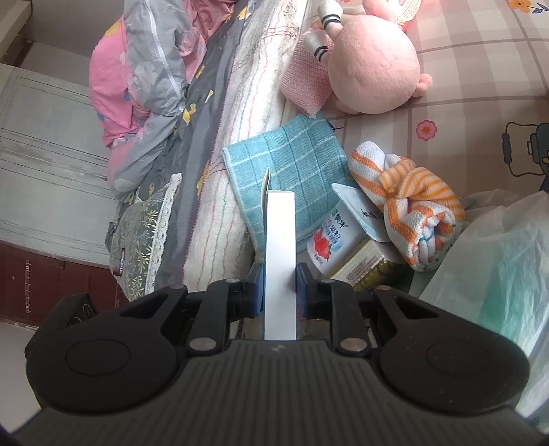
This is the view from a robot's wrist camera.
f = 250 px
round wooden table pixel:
no round wooden table visible
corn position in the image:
corn not visible
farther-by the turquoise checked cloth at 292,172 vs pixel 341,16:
3.7 inches
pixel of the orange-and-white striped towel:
412,213
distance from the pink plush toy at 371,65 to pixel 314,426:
9.1 inches
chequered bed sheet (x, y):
480,86
